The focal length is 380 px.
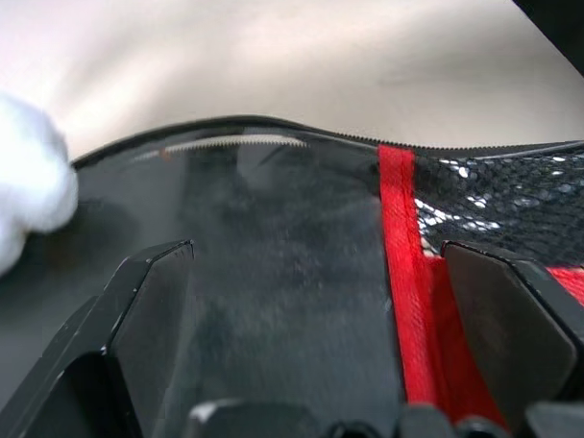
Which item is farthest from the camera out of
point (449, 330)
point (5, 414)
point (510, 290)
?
point (449, 330)

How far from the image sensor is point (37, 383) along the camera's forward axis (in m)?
0.053

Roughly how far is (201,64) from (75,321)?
198mm

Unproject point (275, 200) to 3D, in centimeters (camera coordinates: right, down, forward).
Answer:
(-0.6, -0.7, 14.1)

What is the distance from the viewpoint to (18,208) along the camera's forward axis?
0.402 feet

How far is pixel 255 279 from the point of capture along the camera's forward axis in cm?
12.3

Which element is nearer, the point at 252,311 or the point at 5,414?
the point at 5,414

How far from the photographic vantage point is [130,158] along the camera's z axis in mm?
168

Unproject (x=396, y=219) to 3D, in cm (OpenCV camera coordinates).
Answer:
(3.3, 0.0, 12.2)

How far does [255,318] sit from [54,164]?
3.39 inches

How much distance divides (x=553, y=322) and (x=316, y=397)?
0.195 feet

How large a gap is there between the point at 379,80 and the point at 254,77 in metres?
0.069

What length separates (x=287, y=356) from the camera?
0.106m

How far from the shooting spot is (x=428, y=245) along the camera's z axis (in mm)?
115

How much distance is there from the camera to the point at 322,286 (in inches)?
4.60

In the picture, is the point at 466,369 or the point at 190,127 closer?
the point at 466,369

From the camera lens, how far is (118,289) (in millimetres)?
68

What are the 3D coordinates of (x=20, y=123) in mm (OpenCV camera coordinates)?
(-90, -32, 123)

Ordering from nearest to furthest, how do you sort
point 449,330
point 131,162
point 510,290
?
point 510,290, point 449,330, point 131,162

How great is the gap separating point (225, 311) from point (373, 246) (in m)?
0.051

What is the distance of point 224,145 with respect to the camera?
0.535 feet

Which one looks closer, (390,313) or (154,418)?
(154,418)

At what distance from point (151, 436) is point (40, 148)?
0.103m
